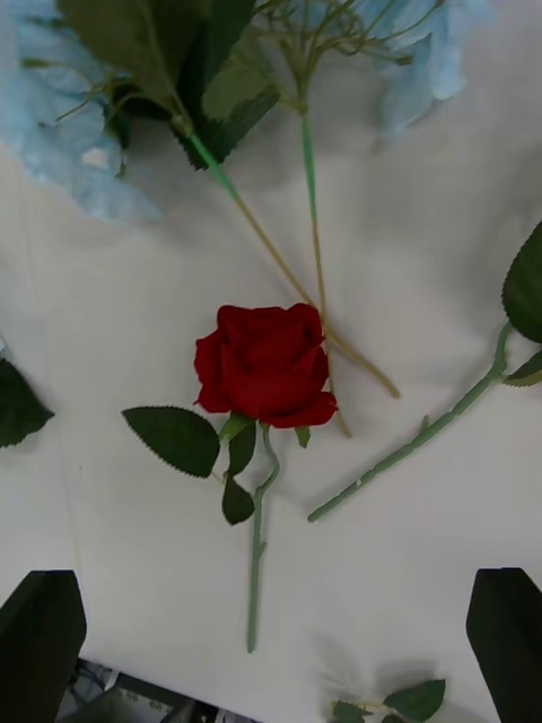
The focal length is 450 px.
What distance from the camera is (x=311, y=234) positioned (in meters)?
0.28

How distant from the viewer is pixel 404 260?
0.26 m

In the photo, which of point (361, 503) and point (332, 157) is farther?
point (361, 503)

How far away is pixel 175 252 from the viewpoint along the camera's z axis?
0.31m

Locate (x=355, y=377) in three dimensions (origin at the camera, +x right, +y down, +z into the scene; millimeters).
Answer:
(59, 10, 291)

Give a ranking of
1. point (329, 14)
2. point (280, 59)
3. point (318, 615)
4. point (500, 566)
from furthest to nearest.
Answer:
1. point (318, 615)
2. point (500, 566)
3. point (280, 59)
4. point (329, 14)

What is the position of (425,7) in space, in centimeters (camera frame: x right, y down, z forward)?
(7.0, -15.6, 19.3)

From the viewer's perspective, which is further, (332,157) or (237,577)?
(237,577)

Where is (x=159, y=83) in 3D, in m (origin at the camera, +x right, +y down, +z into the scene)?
(-0.056, -0.149, 0.233)

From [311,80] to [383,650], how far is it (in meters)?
0.40

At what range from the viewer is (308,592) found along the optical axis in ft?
1.15

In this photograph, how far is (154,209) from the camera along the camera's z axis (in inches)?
11.46

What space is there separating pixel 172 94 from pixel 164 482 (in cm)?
28.1

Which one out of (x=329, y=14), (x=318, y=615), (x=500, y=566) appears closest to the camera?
(x=329, y=14)

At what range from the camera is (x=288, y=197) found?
0.898 ft

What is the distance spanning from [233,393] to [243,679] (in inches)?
12.26

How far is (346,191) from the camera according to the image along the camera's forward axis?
0.859 ft

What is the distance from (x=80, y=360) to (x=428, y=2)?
1.056 ft

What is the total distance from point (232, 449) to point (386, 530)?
0.410 feet

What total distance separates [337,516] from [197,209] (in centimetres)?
23.8

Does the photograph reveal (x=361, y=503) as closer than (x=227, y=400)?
No

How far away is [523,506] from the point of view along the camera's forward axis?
0.28m

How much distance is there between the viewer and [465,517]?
0.959 feet
